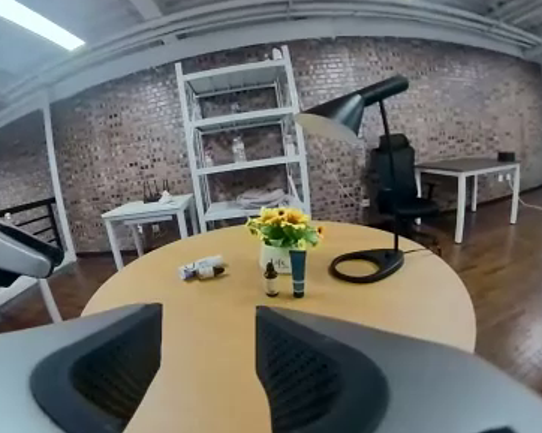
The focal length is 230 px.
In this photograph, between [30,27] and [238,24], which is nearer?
[30,27]

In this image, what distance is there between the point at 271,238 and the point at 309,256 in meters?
0.19

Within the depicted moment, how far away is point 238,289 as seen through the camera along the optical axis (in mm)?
570

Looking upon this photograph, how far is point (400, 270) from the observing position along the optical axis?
58.0 cm

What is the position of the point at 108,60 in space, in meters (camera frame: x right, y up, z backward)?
(-1.989, 2.018, -1.982)

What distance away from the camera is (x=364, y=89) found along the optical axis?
0.50 m

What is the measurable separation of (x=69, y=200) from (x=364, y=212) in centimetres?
399.0

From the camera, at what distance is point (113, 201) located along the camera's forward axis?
8.103 feet

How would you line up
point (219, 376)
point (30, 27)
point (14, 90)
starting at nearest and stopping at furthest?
point (219, 376) → point (30, 27) → point (14, 90)

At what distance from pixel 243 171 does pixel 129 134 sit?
151.3cm

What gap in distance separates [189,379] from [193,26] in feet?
9.16

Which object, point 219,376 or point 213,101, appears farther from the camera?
point 213,101

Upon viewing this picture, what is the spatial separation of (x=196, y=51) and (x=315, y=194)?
2.19 m

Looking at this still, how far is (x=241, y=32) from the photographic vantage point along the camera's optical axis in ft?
6.98

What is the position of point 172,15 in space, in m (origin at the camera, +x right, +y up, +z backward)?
(-0.848, 1.974, -1.560)

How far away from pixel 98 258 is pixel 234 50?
3342 millimetres

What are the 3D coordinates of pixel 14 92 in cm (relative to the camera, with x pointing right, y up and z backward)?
(-337.4, 166.5, -149.1)

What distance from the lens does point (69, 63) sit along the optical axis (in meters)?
1.59

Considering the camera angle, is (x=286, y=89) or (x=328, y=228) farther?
(x=286, y=89)

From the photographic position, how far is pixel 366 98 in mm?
496

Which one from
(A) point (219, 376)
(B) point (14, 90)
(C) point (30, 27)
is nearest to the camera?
(A) point (219, 376)

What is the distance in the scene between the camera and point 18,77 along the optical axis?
152.1cm

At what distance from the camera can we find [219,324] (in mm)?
446
